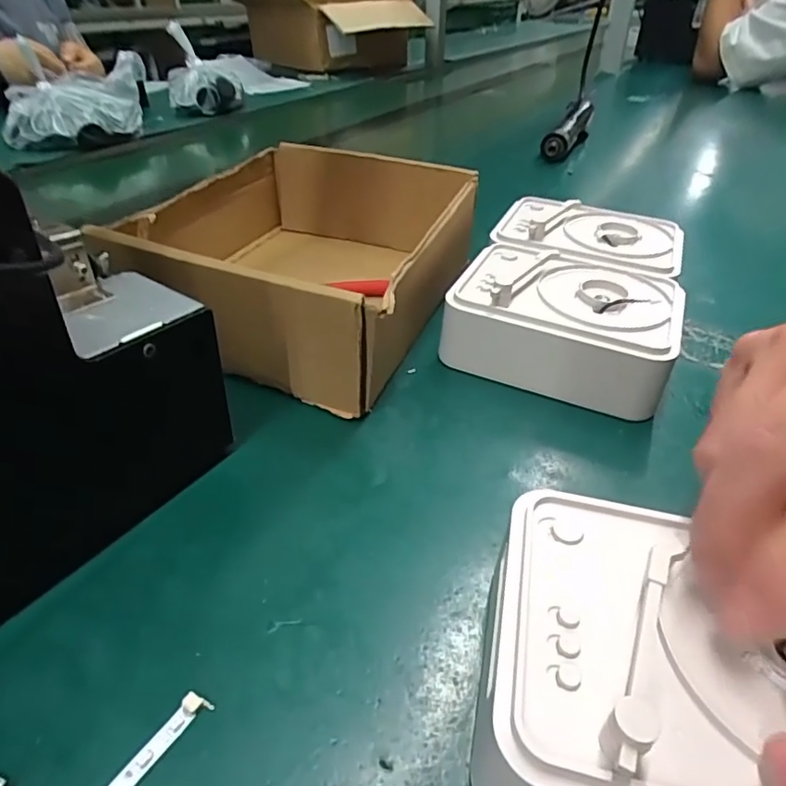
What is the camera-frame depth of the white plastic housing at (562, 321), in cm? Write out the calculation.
Edge pixels: (445, 295), (677, 359)
Real size across the view ~ 14.4 cm
Size in pixels = sqrt((677 - 445)**2 + (359 - 295)**2) = 241 px
Focal length ~ 550 px
Depth = focal length * real size / size in pixels = 550 * 14.4 / 241 = 32.9 cm
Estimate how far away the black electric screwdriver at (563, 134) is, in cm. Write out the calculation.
Edge pixels: (592, 103), (545, 161)
Real size across the view ~ 10.1 cm
Size in pixels = sqrt((592 - 545)**2 + (161 - 103)**2) = 75 px
Depth = focal length * real size / size in pixels = 550 * 10.1 / 75 = 74.1 cm
